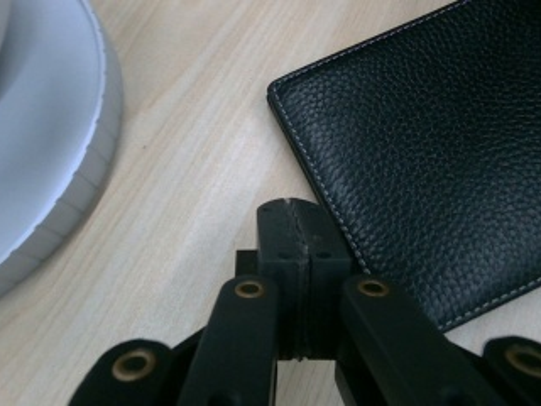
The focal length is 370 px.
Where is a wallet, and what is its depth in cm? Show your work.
Location: (448, 122)
Opposite edges: (412, 23), (537, 286)
Size in the image = sqrt((537 - 412)^2 + (286 - 23)^2) = 291 px
Actual size: about 10.2 cm
Distance from the camera = focal length * actual size / size in the image = 370 * 10.2 / 291 = 13.0 cm
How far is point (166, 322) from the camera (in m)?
0.119
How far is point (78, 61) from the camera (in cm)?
13.7
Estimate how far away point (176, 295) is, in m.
0.122
